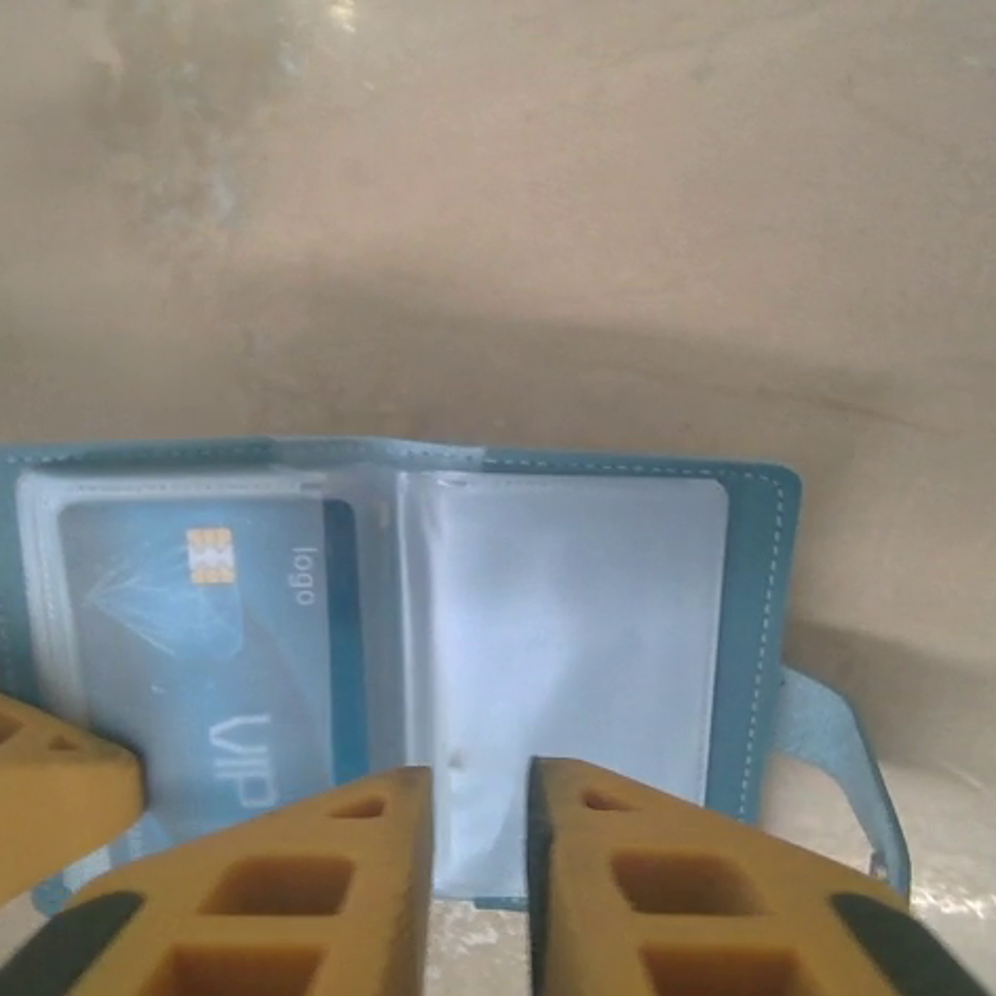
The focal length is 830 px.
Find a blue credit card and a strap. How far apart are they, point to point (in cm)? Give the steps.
Blue credit card: at (216, 634), depth ≈ 15.6 cm
Strap: at (819, 733), depth ≈ 16.8 cm
Gap across the image ≈ 12.1 cm
Depth gap = 16.8 - 15.6 = 1.2 cm
Total distance = sqrt(gap across the image^2 + depth gap^2) = sqrt(12.1^2 + 1.2^2) = 12.2 cm
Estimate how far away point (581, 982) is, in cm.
5.9
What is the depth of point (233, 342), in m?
0.246
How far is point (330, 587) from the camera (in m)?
0.154
